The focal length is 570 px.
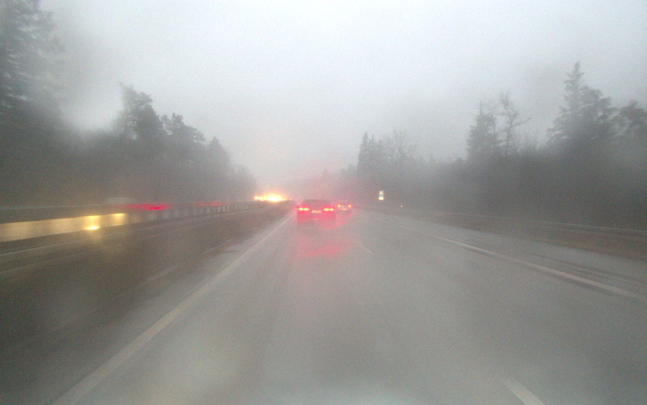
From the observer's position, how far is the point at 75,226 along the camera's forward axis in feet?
32.4

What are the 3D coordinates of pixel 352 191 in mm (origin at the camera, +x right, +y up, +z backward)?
(4160, 1495, -79956)

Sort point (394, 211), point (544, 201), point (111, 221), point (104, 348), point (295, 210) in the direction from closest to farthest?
point (104, 348)
point (111, 221)
point (295, 210)
point (544, 201)
point (394, 211)

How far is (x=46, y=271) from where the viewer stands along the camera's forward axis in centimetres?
699

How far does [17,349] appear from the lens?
541 centimetres

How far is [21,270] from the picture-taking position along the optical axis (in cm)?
707

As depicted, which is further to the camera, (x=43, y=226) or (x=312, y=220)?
(x=312, y=220)

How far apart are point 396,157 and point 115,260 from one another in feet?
233

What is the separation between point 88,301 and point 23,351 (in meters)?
2.00

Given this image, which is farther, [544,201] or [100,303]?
[544,201]

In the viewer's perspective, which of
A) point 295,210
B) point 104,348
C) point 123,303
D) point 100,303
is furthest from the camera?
point 295,210

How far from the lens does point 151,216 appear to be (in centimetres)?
1379

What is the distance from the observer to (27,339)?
5.64 metres

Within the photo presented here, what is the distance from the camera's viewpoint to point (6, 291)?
7189mm

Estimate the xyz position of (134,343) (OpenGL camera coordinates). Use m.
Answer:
(-2.00, -1.42, -6.01)

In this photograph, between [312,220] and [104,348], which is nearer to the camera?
[104,348]

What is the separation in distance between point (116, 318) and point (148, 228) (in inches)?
255

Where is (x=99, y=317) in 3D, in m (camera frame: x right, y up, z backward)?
(-2.92, -1.42, -7.39)

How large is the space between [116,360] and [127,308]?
273 cm

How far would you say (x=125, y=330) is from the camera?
6.74 m

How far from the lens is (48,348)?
19.2 ft

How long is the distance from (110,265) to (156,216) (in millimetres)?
4133

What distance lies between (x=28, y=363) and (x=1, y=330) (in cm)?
40
